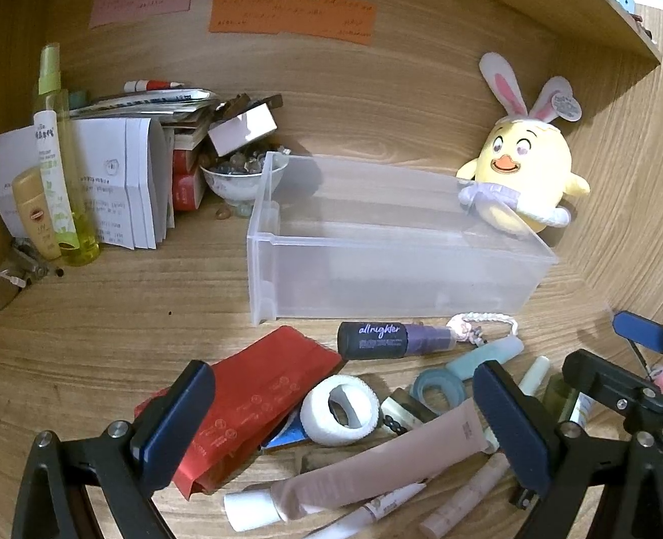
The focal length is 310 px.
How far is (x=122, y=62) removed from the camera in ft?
0.87

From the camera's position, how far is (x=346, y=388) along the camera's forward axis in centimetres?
16.3

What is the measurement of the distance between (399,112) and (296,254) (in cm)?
32.0

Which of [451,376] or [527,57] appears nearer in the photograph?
[451,376]

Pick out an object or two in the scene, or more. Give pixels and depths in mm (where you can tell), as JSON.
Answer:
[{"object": "yellow plush chick", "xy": [520, 176], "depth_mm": 339}, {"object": "yellow-green spray bottle", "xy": [58, 161]}, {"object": "pen", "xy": [355, 522], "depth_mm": 115}, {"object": "red pouch", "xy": [248, 397], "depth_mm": 159}, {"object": "small bowl", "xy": [239, 181], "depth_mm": 312}, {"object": "empty clear plastic bin", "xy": [395, 262]}]

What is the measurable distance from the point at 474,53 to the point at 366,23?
17.0 cm

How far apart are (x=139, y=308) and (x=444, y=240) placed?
1.107 ft

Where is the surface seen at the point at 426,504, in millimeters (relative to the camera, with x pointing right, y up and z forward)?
(52, -132, 132)

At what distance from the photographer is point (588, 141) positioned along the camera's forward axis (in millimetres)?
315

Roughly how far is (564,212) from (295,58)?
1.328 ft

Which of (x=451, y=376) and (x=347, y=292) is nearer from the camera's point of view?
(x=451, y=376)

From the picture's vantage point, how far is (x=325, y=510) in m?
0.12

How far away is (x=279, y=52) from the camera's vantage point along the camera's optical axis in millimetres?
318

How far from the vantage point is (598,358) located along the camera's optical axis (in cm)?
9.8

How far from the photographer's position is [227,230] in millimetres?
321

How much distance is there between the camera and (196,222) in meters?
0.33

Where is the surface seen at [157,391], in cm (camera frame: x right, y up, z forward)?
(-11.3, -7.8, 16.7)
